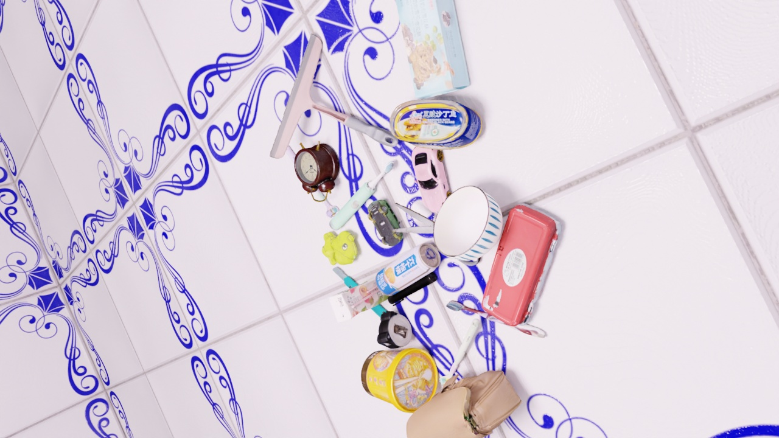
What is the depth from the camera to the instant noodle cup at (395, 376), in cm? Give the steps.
Opposite edges: (361, 379), (438, 379)
True size parallel to the image plane ≈ 15.0 cm
Apparent size = 438 - 361 = 77 px
Focal length ≈ 560 px
Depth = focal length · true size / apparent size = 560 · 15.0 / 77 = 109.1 cm
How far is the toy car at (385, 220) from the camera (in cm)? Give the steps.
Opposite edges: (373, 200), (397, 244)
True size parallel to the image plane ≈ 9.2 cm
Apparent size = √((397 - 373)² + (244 - 200)²) = 50 px
Depth = focal length · true size / apparent size = 560 · 9.2 / 50 = 103.0 cm
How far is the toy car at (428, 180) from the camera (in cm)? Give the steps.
Opposite edges: (424, 148), (436, 213)
True size parallel to the image plane ≈ 11.3 cm
Apparent size = √((436 - 424)² + (213 - 148)²) = 66 px
Depth = focal length · true size / apparent size = 560 · 11.3 / 66 = 95.9 cm
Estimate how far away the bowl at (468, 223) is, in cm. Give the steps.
Opposite edges: (467, 185), (467, 261)
True size parallel to the image plane ≈ 11.9 cm
Apparent size = 261 - 185 = 76 px
Depth = focal length · true size / apparent size = 560 · 11.9 / 76 = 87.7 cm
